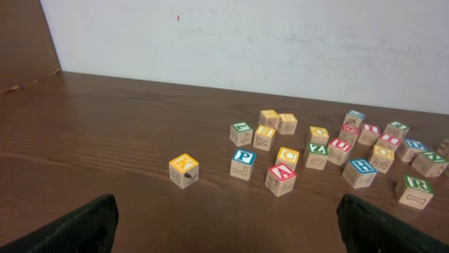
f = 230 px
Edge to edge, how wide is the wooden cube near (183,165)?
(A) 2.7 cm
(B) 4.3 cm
(B) 4.3 cm
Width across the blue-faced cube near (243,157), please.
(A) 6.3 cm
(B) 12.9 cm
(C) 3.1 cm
(C) 3.1 cm
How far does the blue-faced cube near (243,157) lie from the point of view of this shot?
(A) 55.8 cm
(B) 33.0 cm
(B) 33.0 cm
